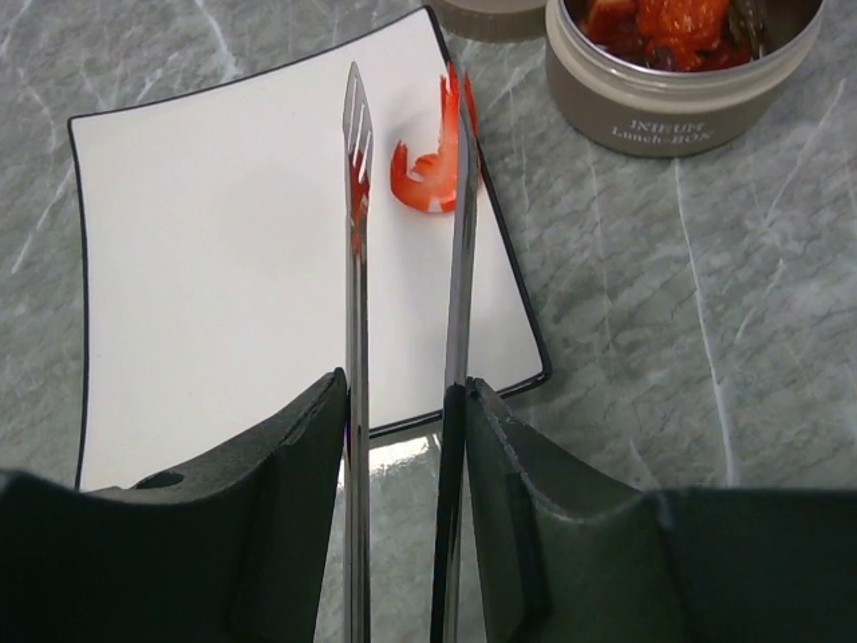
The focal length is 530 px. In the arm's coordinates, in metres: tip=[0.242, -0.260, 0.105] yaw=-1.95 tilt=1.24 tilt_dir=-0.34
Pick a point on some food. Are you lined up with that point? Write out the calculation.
Food: pixel (423, 186)
Spot straight below the gripper: (437, 435)
Gap right in the image ≈ -0.005 m
Gap up in the image ≈ 0.115 m
Image right, in the arm's axes = (cos(yaw), sin(yaw)) = (cos(-1.95), sin(-1.95)) = (-0.370, -0.929)
Image up, in the arm's axes = (-sin(yaw), cos(yaw)) = (0.929, -0.370)
Move = gap right × image right + gap up × image up = -0.005 × (-0.370, -0.929) + 0.115 × (0.929, -0.370) = (0.109, -0.038) m
Target = tip + move = (0.242, -0.260) + (0.109, -0.038) = (0.351, -0.298) m
Length of the move = √(0.109² + (-0.038)²) = 0.115 m
Lined up (within 0.02 m)? 0.115 ≥ 0.02, so no
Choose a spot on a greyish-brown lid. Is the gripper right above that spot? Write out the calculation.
Greyish-brown lid: pixel (492, 20)
Spot straight below the gripper: (437, 435)
Gap right in the image ≈ 0.031 m
Gap up in the image ≈ 0.221 m
Image right, in the arm's axes = (cos(yaw), sin(yaw)) = (cos(-1.95), sin(-1.95)) = (-0.370, -0.929)
Image up, in the arm's axes = (-sin(yaw), cos(yaw)) = (0.929, -0.370)
Move = gap right × image right + gap up × image up = 0.031 × (-0.370, -0.929) + 0.221 × (0.929, -0.370) = (0.194, -0.111) m
Target = tip + move = (0.242, -0.260) + (0.194, -0.111) = (0.436, -0.371) m
Length of the move = √(0.194² + (-0.111)²) = 0.224 m
Lined up (within 0.02 m)? 0.224 ≥ 0.02, so no
